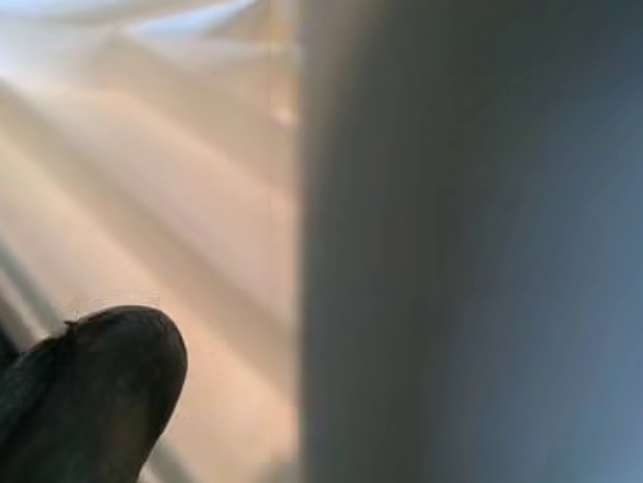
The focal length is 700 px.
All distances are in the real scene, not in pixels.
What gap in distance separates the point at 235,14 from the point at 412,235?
33.0cm

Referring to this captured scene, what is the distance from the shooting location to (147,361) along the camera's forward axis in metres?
0.084

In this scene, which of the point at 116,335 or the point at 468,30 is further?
the point at 116,335

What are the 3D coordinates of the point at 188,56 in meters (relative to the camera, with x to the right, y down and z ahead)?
(-0.061, -0.085, 0.321)

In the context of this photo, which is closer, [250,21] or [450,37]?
[450,37]

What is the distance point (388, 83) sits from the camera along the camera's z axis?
63 mm

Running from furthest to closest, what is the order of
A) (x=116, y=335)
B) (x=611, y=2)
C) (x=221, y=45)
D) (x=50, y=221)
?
(x=221, y=45), (x=50, y=221), (x=116, y=335), (x=611, y=2)

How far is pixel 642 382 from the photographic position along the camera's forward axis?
2.49 inches

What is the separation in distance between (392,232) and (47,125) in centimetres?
23.4

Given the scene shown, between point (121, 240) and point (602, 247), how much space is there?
15.5 centimetres

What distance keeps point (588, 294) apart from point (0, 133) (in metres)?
0.242

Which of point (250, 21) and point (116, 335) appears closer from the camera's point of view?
point (116, 335)

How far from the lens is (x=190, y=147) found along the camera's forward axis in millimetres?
254

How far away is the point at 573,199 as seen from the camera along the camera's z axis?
61 mm

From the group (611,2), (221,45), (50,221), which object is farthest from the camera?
(221,45)

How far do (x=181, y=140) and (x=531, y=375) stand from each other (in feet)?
0.696

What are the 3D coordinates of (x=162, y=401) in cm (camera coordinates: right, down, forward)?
(-2.0, 2.1, 8.9)

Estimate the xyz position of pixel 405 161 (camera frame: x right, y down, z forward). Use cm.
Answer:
(0.7, -0.7, 6.0)

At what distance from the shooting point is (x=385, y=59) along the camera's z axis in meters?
0.071

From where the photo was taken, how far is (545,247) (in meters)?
0.062

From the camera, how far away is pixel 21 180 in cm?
22.3

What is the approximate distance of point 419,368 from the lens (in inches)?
2.80
